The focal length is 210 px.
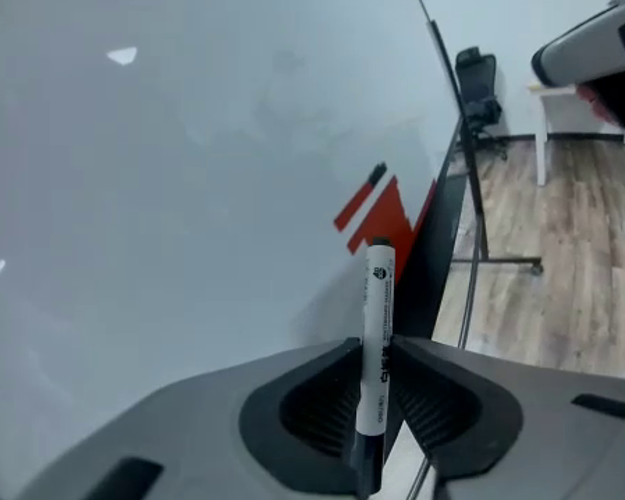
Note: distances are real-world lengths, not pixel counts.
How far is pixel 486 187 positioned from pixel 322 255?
195.9 centimetres

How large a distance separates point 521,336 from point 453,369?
3.676ft

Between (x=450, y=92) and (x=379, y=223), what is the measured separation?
0.629 m

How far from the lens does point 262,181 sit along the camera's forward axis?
0.359ft

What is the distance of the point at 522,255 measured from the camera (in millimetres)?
846

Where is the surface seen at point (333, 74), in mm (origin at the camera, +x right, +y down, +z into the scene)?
(9, -138, 135)

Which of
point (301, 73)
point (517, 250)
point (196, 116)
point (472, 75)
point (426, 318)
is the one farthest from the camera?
point (472, 75)

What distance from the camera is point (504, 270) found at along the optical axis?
875 mm

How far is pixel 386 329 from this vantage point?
102 mm

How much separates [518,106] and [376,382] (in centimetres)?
273.3

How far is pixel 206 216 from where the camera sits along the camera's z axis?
0.094 m

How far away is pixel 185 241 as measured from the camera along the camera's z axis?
0.089 meters

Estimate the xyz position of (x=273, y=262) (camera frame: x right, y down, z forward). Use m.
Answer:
(-0.021, 0.007, 0.116)

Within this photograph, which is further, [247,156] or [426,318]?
[426,318]

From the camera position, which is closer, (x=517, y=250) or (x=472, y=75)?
(x=517, y=250)

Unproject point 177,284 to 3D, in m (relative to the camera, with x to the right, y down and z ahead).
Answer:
(-0.058, 0.015, 0.087)

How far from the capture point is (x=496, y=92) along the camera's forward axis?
1.251m

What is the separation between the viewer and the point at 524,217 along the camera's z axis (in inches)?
38.02

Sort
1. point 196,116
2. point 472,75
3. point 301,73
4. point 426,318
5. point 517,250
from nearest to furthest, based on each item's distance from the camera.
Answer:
point 196,116 < point 301,73 < point 426,318 < point 517,250 < point 472,75

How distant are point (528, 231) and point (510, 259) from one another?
344 mm

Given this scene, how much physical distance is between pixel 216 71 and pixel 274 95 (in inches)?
1.40

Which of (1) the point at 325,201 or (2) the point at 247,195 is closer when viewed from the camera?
(2) the point at 247,195

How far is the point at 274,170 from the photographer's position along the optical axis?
4.46 inches
